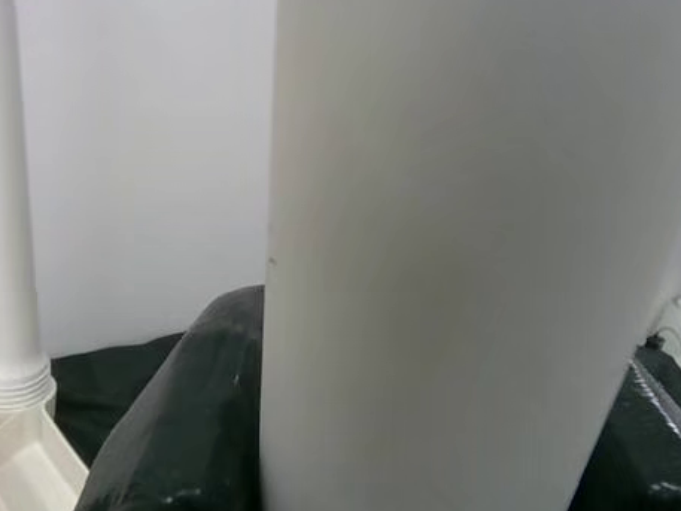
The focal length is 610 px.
The additional distance from the camera to the spot at pixel (63, 489), beyond the spot at pixel (425, 70), is 34 cm.
The additional distance from the camera to the spot at pixel (49, 367), beyond the spot at pixel (234, 382), is 42 cm.
The range from the camera to the leg at (444, 283) is 6 cm.
